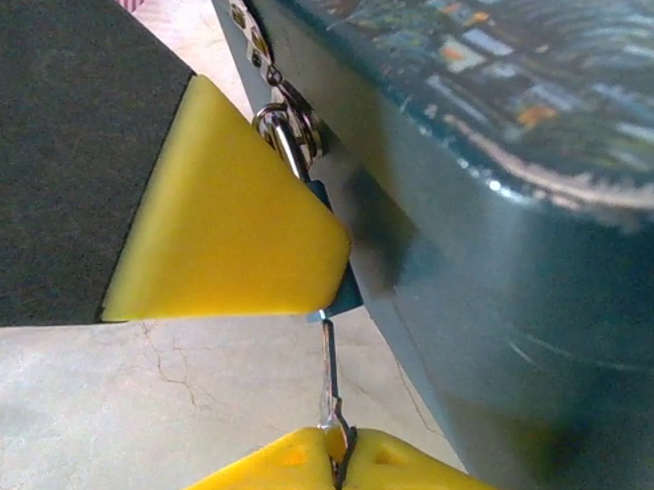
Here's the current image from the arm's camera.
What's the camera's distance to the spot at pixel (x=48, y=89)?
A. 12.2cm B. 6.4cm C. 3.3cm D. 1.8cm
B. 6.4cm
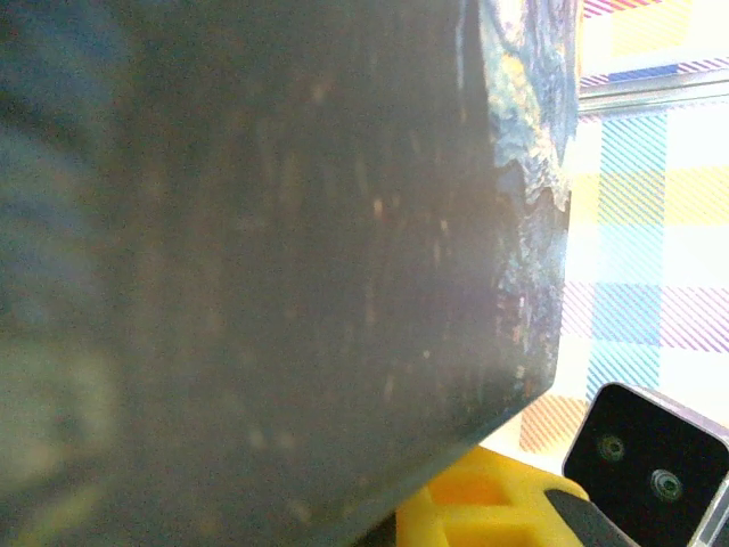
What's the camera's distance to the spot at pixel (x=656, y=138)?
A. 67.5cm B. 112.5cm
A. 67.5cm
